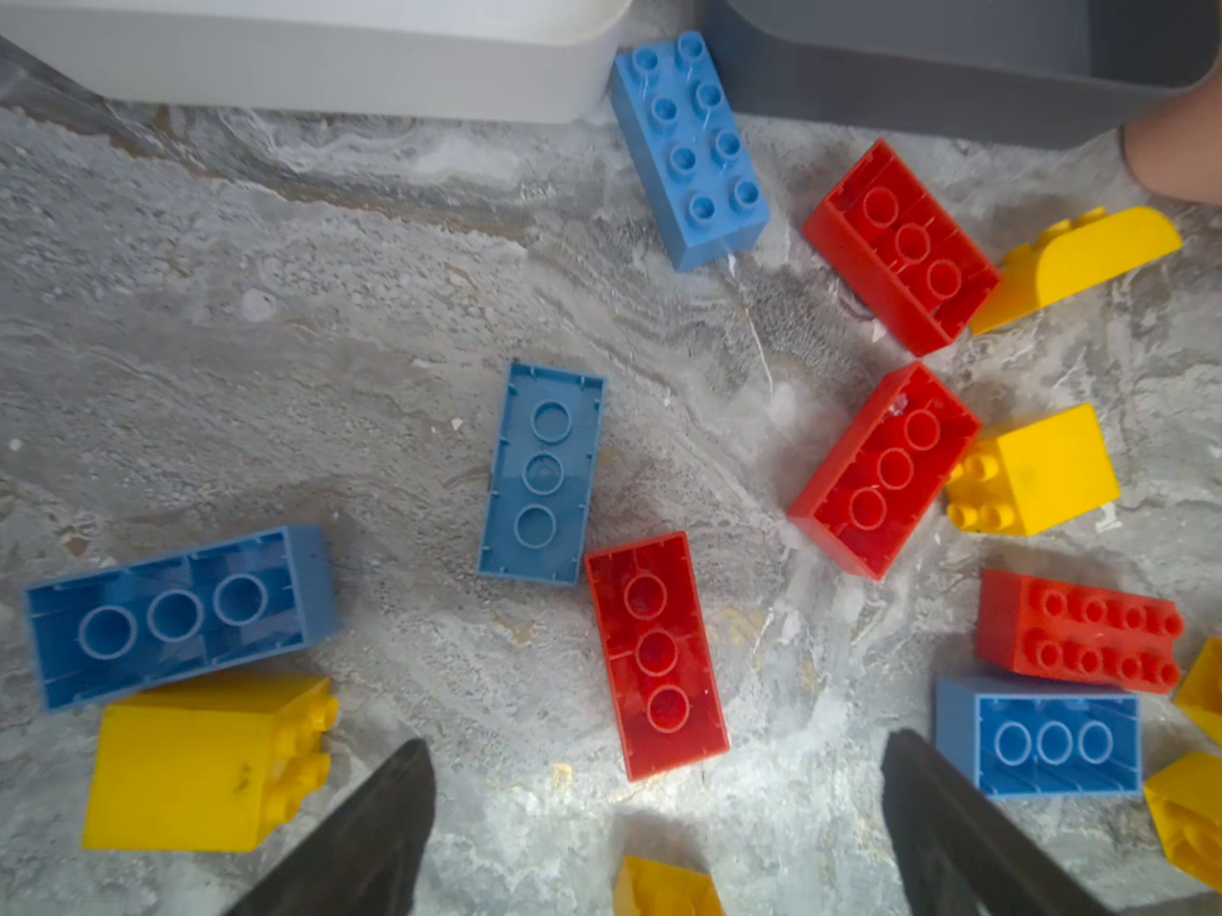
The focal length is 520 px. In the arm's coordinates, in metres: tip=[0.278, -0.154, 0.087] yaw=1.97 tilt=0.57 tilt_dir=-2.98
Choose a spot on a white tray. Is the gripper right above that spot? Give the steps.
White tray: pixel (466, 57)
Spot straight below the gripper: (621, 666)
Gap right in the image ≈ -0.047 m
Gap up in the image ≈ 0.165 m
Image right, in the arm's axes = (cos(yaw), sin(yaw)) = (cos(1.97), sin(1.97)) = (-0.389, 0.921)
Image up, in the arm's axes = (-sin(yaw), cos(yaw)) = (-0.921, -0.389)
Move = gap right × image right + gap up × image up = -0.047 × (-0.389, 0.921) + 0.165 × (-0.921, -0.389) = (-0.134, -0.107) m
Target = tip + move = (0.278, -0.154) + (-0.134, -0.107) = (0.144, -0.261) m
Distance to move = √((-0.134)² + (-0.107)²) = 0.171 m
Lined up (within 0.02 m)? 0.171 ≥ 0.02, so no
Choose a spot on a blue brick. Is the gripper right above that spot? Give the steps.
Blue brick: pixel (190, 613)
Spot straight below the gripper: (621, 666)
Gap right in the image ≈ -0.119 m
Gap up in the image ≈ 0.018 m
Image right, in the arm's axes = (cos(yaw), sin(yaw)) = (cos(1.97), sin(1.97)) = (-0.389, 0.921)
Image up, in the arm's axes = (-sin(yaw), cos(yaw)) = (-0.921, -0.389)
Move = gap right × image right + gap up × image up = -0.119 × (-0.389, 0.921) + 0.018 × (-0.921, -0.389) = (0.030, -0.117) m
Target = tip + move = (0.278, -0.154) + (0.030, -0.117) = (0.308, -0.271) m
Distance to move = √(0.030² + (-0.117)²) = 0.121 m
Lined up (within 0.02 m)? 0.121 ≥ 0.02, so no
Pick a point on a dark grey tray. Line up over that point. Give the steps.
Dark grey tray: pixel (901, 63)
Spot straight below the gripper: (621, 666)
Gap right in the image ≈ 0.086 m
Gap up in the image ≈ 0.175 m
Image right, in the arm's axes = (cos(yaw), sin(yaw)) = (cos(1.97), sin(1.97)) = (-0.389, 0.921)
Image up, in the arm's axes = (-sin(yaw), cos(yaw)) = (-0.921, -0.389)
Move = gap right × image right + gap up × image up = 0.086 × (-0.389, 0.921) + 0.175 × (-0.921, -0.389) = (-0.195, 0.011) m
Target = tip + move = (0.278, -0.154) + (-0.195, 0.011) = (0.083, -0.143) m
Distance to move = √((-0.195)² + 0.011²) = 0.195 m
Lined up to begin with (within 0.02 m)? 0.195 ≥ 0.02, so no
